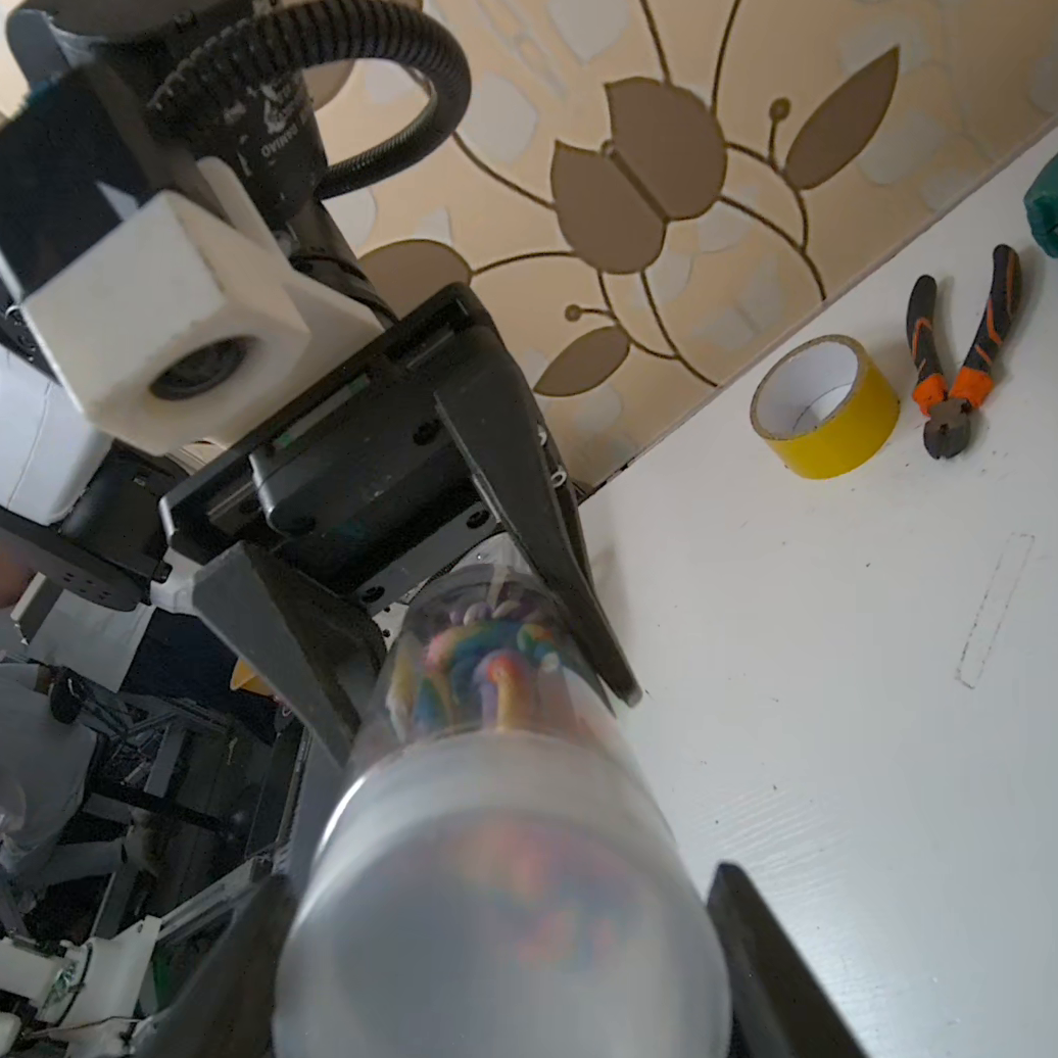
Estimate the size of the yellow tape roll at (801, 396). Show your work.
Real span ≈ 9.9 cm
Edges: (782, 357), (868, 458)
Span in pixels = √((868 - 782)² + (458 - 357)²) = 133 px
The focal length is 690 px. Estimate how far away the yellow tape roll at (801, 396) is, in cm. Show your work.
Depth = focal length · real span / span in pixels = 690 · 9.9 / 133 = 51.4 cm
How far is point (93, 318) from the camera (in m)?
0.097
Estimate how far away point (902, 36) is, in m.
0.534
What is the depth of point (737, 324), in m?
0.684
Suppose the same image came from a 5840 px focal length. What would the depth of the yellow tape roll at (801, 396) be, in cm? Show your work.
Depth = focal length · real span / span in pixels = 5840 · 9.9 / 133 = 434.7 cm
